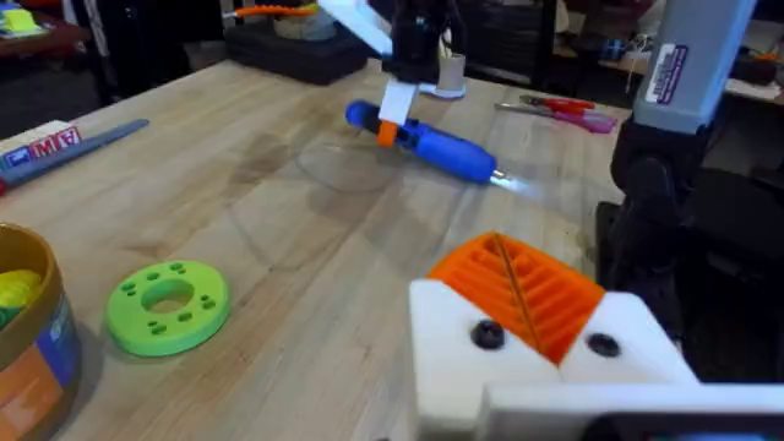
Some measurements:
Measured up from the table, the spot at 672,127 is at 15.0 centimeters.
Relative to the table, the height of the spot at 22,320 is 9.6 centimeters.
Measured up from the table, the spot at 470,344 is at 21.6 centimeters.
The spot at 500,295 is 21.0 centimeters above the table.
